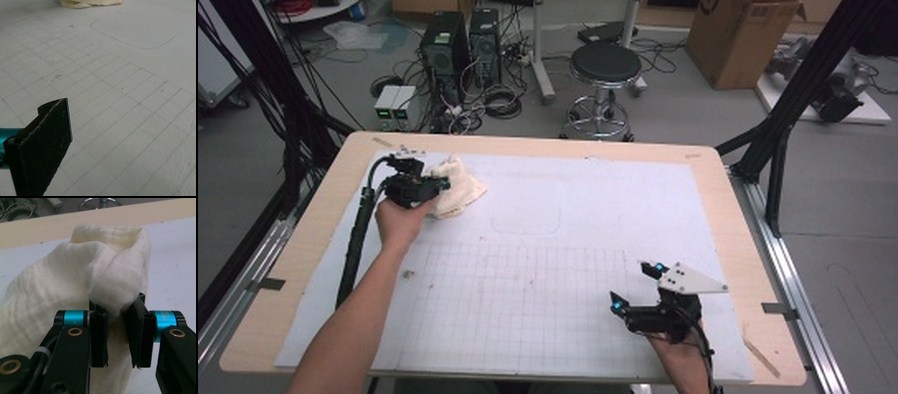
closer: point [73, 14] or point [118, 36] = point [118, 36]
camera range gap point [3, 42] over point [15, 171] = 27cm
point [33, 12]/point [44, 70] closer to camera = point [44, 70]
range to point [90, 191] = 14cm
